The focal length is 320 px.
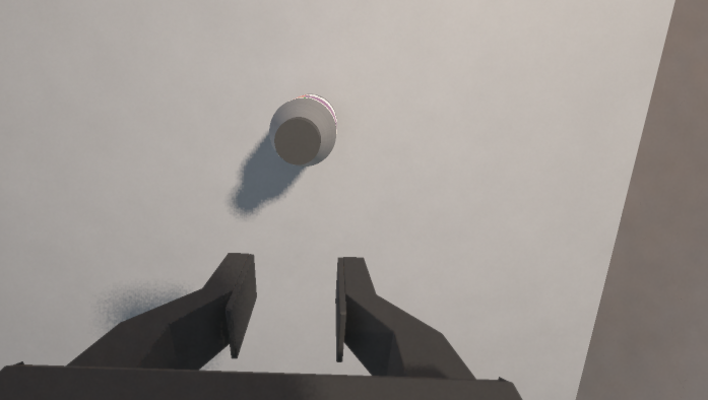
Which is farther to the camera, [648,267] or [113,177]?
[648,267]

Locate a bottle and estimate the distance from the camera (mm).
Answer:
(302, 132), 207 mm

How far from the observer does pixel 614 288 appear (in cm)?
64.2

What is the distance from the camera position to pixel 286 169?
0.334 metres

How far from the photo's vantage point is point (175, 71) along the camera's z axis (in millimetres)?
296

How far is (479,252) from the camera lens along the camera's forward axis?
38.1cm

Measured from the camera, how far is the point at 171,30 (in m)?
0.284

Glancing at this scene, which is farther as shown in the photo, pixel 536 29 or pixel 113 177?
pixel 113 177

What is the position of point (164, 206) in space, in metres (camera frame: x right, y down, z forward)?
(-0.213, 0.008, 0.341)

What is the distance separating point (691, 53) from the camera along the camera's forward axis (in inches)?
19.02

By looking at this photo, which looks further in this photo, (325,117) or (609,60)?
(609,60)

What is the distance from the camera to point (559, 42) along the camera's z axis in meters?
0.309

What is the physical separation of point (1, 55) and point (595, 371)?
1.054 meters

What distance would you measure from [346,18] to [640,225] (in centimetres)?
59.6

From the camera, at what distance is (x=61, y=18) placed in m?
0.275

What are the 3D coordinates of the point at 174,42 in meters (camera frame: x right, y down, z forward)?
(-0.167, -0.145, 0.287)

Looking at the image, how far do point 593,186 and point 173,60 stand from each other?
0.439 metres

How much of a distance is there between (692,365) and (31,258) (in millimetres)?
909
